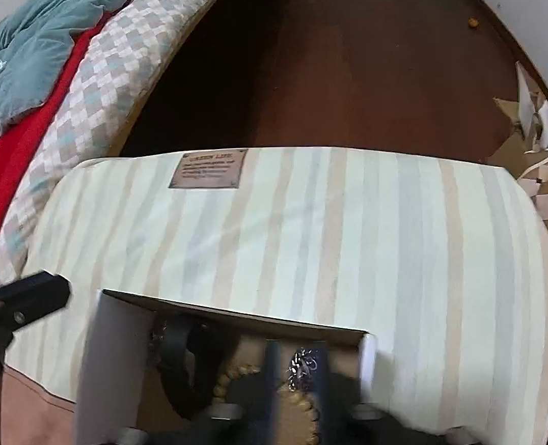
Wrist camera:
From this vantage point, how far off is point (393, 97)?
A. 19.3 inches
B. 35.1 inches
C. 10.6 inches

B. 35.1 inches

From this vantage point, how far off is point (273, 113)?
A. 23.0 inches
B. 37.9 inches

B. 37.9 inches

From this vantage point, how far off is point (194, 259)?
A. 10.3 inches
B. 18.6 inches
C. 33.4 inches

A. 10.3 inches

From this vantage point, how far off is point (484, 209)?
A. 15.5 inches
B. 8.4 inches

B. 8.4 inches

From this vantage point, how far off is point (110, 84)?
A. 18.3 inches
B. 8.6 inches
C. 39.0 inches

A. 18.3 inches

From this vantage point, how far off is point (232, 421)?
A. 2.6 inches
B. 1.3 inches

A. 2.6 inches

